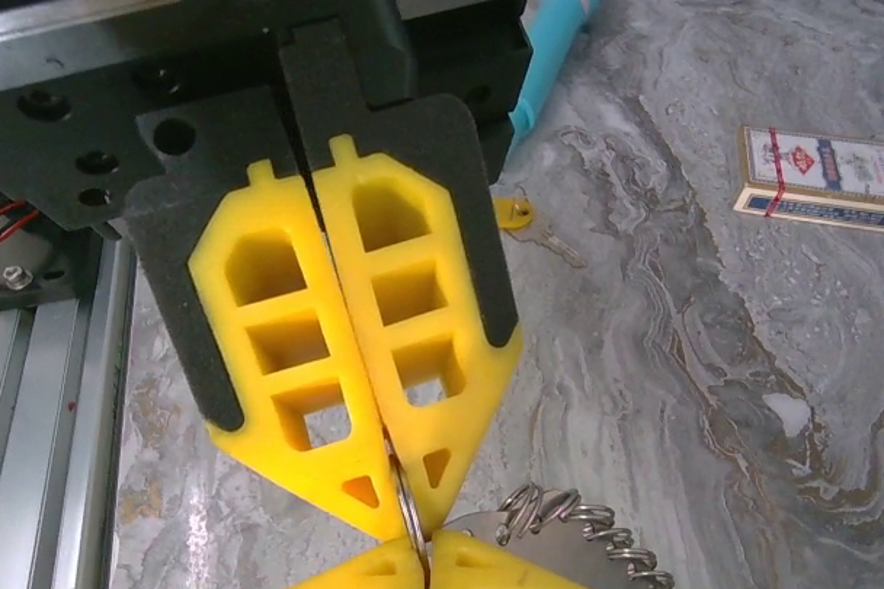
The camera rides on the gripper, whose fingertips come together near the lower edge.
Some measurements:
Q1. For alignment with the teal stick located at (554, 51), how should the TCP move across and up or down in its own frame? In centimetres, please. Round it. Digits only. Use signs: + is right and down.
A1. 9, -9

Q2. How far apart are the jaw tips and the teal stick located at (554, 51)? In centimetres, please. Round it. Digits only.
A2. 38

